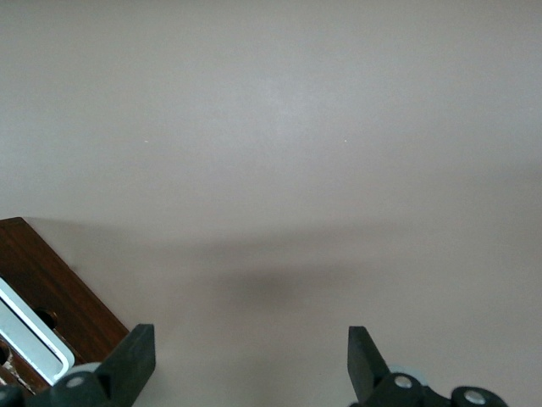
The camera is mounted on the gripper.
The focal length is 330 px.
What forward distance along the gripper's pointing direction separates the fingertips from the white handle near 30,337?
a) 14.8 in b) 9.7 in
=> b) 9.7 in
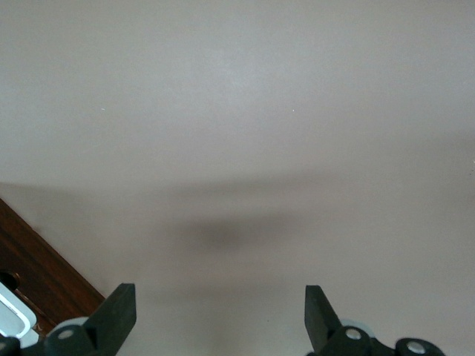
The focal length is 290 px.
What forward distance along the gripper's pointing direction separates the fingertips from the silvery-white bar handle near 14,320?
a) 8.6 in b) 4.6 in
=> a) 8.6 in
